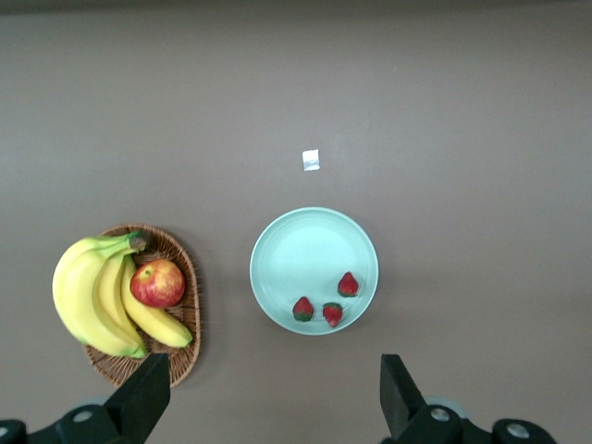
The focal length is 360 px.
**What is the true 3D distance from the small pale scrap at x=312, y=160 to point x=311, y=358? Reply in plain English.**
Straight line: 31.8 centimetres.

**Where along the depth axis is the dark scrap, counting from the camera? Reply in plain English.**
I can't see the dark scrap here.

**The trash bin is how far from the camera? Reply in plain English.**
I can't find the trash bin in this picture.

